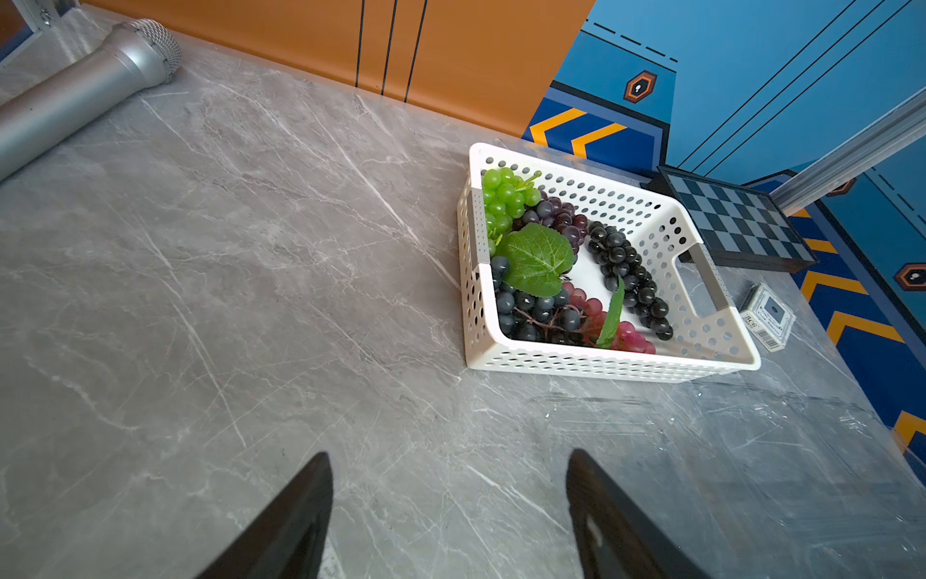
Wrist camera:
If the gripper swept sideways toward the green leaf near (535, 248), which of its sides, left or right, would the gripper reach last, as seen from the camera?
Right.
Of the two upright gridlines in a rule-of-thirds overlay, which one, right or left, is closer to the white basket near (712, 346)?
Right.
